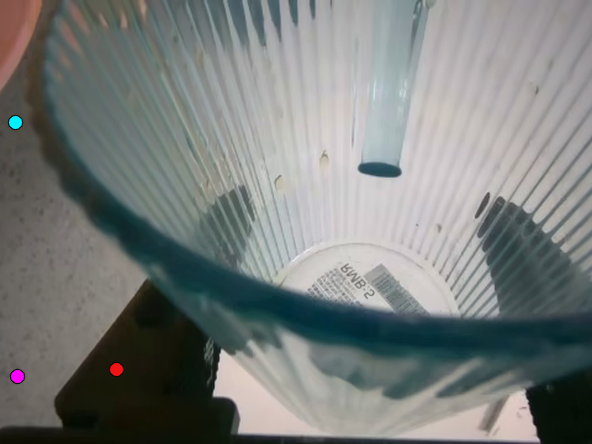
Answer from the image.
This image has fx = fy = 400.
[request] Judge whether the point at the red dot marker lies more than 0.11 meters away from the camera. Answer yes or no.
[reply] No.
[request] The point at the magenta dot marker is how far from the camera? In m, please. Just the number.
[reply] 0.229
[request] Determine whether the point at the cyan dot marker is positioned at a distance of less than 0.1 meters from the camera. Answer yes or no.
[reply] No.
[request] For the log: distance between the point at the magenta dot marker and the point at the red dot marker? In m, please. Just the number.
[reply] 0.205
